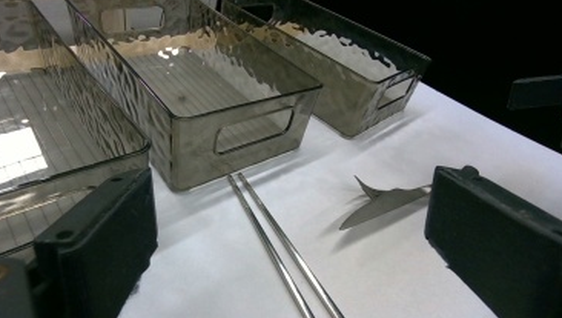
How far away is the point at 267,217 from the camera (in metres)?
0.279

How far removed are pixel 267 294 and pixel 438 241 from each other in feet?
0.543

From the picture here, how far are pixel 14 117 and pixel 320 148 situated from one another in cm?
30.0

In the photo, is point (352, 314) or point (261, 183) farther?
point (261, 183)

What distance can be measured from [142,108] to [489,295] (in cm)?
26.4

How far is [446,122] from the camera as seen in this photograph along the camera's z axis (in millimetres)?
491

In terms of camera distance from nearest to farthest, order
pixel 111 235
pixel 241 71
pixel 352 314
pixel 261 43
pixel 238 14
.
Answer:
pixel 111 235 < pixel 352 314 < pixel 261 43 < pixel 241 71 < pixel 238 14

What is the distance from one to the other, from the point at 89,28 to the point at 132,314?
0.873 ft

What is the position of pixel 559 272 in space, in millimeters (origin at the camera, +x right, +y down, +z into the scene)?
(48, 19, 59)

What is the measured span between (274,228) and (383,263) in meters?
0.092

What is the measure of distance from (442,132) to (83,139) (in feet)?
1.430

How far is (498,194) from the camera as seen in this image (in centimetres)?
7.3

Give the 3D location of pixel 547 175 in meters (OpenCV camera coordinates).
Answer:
(0.340, 0.022, 0.439)

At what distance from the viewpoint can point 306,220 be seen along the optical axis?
0.287m

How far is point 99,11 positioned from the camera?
15.02 inches

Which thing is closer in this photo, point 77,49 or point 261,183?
point 261,183

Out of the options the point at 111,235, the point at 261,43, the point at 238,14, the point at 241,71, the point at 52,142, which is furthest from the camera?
the point at 238,14

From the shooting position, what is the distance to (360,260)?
268mm

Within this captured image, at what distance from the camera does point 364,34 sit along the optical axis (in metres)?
0.496

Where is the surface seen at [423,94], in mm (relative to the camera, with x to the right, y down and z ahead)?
(229, -104, 548)

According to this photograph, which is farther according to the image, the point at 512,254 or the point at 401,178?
the point at 401,178

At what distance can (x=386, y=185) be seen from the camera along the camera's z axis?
1.148ft

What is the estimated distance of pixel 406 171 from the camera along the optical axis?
1.236 ft
